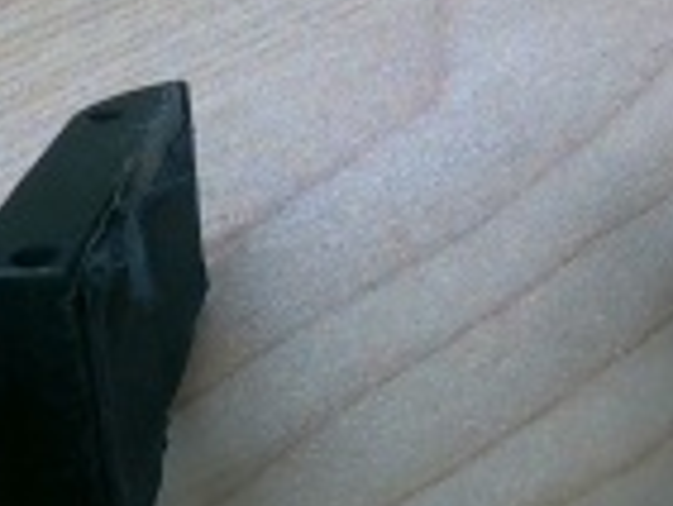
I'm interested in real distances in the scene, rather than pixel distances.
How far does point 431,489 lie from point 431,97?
0.044 m

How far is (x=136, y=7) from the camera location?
0.125 meters

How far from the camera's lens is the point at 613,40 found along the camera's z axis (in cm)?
12.0

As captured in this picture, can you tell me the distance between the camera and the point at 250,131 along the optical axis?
0.117 m

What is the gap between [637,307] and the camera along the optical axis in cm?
10.7

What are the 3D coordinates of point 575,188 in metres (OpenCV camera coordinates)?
(0.026, -0.007, 0.112)

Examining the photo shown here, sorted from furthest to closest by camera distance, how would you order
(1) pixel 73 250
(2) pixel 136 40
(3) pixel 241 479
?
(2) pixel 136 40 > (3) pixel 241 479 > (1) pixel 73 250

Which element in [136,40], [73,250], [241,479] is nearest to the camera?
[73,250]

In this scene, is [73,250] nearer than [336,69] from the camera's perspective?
Yes

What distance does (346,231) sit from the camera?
112mm

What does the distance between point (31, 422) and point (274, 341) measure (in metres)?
0.037

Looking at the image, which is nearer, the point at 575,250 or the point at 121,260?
the point at 121,260

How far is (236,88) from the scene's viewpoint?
12.0cm

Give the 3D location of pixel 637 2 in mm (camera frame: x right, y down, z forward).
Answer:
(36, -30, 122)

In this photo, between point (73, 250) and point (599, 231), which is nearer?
point (73, 250)

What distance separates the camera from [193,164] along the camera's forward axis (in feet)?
0.325

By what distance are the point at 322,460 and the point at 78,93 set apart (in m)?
0.051

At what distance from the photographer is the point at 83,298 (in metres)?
0.072

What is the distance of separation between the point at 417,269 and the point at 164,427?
0.104 ft

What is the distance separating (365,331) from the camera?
0.107 metres

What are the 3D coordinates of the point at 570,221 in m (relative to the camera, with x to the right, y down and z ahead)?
(0.025, -0.003, 0.111)

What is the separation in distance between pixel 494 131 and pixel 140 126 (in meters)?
0.043
